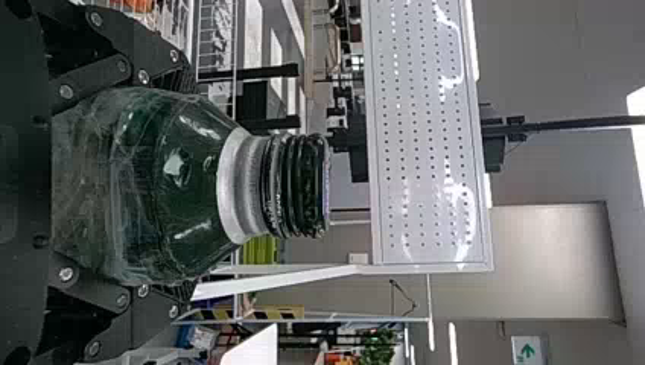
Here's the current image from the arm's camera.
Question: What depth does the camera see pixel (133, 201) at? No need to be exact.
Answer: 9 cm

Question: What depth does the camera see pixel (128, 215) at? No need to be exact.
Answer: 9 cm

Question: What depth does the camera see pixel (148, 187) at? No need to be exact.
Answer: 9 cm

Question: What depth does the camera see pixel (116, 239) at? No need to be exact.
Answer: 9 cm

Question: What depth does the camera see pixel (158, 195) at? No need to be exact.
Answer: 9 cm

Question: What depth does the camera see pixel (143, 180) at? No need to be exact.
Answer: 9 cm

